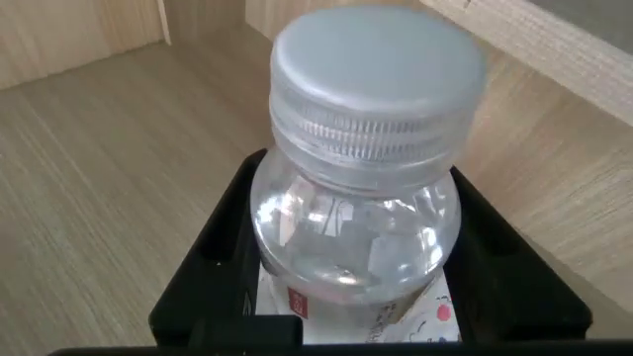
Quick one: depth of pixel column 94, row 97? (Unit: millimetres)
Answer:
401 millimetres.
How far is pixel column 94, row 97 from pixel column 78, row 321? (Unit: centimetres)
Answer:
27.0 centimetres.
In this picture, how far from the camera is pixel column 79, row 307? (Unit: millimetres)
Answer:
271 millimetres.
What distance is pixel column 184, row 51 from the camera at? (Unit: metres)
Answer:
0.479 metres.
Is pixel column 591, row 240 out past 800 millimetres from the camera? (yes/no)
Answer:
No.
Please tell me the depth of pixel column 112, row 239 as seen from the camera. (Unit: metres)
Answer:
0.306 metres.
